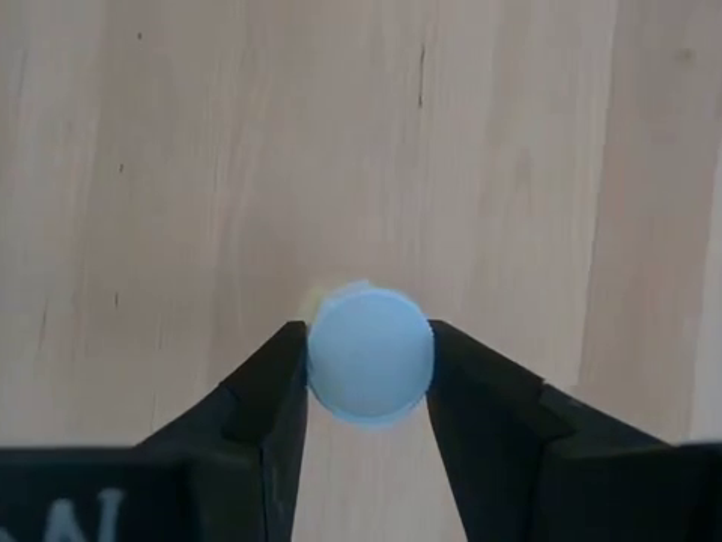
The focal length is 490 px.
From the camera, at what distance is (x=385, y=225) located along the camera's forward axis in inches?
7.05

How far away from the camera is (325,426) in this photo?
175 mm

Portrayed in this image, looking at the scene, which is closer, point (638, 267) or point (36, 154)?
point (36, 154)

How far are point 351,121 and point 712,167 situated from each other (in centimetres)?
14.5

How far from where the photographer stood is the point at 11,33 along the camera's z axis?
0.508 ft

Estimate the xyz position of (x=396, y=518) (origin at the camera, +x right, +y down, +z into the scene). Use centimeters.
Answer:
(1.3, 9.1, 18.0)

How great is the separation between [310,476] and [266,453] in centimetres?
12.2

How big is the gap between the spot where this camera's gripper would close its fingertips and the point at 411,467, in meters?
0.092

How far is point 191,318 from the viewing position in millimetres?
167

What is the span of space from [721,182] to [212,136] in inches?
7.82

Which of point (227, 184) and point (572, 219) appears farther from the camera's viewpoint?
point (572, 219)

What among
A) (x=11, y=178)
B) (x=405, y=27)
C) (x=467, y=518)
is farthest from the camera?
(x=405, y=27)

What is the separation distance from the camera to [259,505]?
2.42 inches

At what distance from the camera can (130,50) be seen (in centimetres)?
16.2

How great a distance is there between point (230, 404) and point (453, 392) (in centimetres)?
4.1

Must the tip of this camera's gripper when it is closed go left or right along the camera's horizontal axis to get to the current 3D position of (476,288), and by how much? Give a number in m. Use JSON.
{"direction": "right", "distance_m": 0.042}

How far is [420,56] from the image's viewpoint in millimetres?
181

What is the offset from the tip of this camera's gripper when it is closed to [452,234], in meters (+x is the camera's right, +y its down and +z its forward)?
(0.033, -0.032, 0.074)

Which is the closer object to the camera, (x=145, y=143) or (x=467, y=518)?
(x=467, y=518)

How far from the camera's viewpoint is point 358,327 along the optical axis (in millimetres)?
92

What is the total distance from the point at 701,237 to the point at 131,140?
0.723ft

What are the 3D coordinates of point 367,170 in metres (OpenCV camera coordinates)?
(0.002, -0.037, 0.178)

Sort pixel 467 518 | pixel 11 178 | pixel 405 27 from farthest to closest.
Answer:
pixel 405 27, pixel 11 178, pixel 467 518

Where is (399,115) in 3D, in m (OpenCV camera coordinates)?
(0.014, -0.057, 0.180)

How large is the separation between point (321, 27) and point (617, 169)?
125 millimetres

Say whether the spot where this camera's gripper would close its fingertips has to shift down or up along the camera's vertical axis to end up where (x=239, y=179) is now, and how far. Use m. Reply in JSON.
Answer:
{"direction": "up", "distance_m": 0.050}

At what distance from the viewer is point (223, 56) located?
0.552 ft
